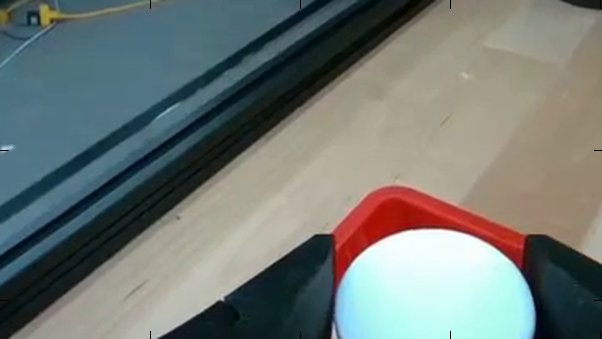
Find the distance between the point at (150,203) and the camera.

The camera is 0.216m from the point at (150,203).

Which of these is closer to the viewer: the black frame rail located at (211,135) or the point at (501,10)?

The black frame rail located at (211,135) is closer.

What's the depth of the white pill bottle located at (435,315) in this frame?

About 0.085m.

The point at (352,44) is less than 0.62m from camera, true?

yes

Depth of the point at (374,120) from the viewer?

I'd estimate 0.251m.

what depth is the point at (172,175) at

The depth is 0.222m.

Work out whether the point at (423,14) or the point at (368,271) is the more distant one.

It would be the point at (423,14).

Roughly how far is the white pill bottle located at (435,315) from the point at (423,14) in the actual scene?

Best guess: 0.276m.

